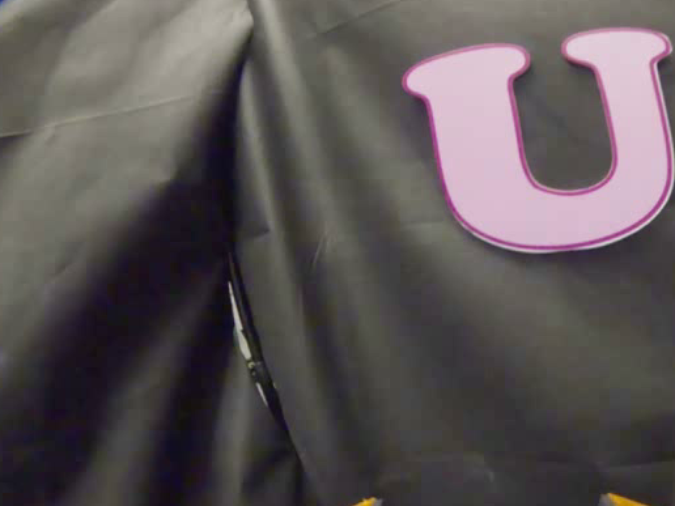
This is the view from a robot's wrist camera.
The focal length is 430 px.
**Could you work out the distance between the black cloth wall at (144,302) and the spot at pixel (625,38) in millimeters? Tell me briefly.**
Straight line: 607 mm.

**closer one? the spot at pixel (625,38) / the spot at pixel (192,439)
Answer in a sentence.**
The closer one is the spot at pixel (625,38).

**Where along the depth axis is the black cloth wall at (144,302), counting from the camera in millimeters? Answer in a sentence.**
It's roughly 434 mm from the lens.

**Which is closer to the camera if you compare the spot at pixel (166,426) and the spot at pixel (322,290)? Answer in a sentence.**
The spot at pixel (166,426) sits closer.

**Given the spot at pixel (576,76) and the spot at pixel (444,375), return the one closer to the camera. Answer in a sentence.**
The spot at pixel (576,76) is closer.

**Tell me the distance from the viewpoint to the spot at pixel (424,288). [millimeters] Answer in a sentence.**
I'd estimate 491 mm.

